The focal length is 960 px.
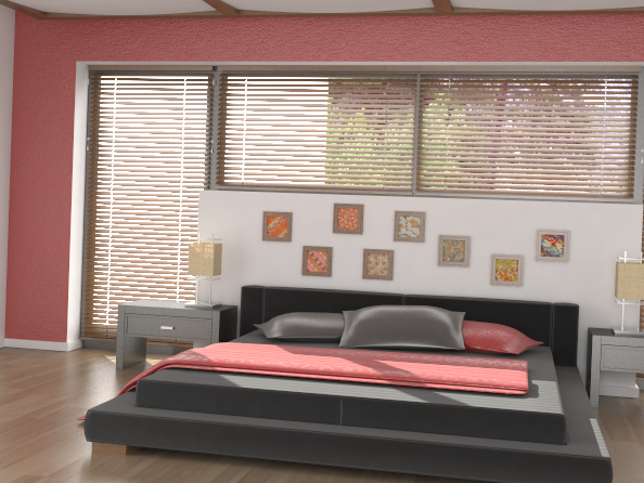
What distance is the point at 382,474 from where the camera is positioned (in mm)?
4029

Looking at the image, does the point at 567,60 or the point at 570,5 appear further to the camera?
the point at 567,60

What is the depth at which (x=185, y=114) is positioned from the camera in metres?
6.89

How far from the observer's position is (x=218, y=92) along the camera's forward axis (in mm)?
6873

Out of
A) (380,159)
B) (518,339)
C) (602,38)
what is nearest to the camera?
(518,339)

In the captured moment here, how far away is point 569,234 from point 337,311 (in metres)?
1.55

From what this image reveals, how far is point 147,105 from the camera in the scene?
23.0 feet

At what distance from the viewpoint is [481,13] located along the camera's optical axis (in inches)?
237

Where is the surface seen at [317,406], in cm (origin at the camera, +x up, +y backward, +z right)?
(-70, -410, -2)

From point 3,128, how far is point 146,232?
1.27 metres

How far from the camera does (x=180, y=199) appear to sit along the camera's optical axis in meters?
6.93

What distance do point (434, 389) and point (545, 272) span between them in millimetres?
2081

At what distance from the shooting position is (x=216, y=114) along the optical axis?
6.88 meters

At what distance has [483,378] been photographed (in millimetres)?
4381

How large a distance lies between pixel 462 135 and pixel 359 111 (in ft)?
2.38

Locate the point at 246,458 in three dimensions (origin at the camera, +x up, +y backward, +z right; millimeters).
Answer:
(-945, -4191, -328)

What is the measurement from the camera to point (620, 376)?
19.9 feet

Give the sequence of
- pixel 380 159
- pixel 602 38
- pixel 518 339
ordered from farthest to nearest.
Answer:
pixel 380 159, pixel 602 38, pixel 518 339

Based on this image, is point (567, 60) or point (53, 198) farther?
point (53, 198)

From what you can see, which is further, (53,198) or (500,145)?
(53,198)

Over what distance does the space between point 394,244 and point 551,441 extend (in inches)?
102

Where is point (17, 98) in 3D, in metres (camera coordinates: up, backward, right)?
(1.05, -6.97, -2.23)

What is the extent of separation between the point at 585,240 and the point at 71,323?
3653 mm
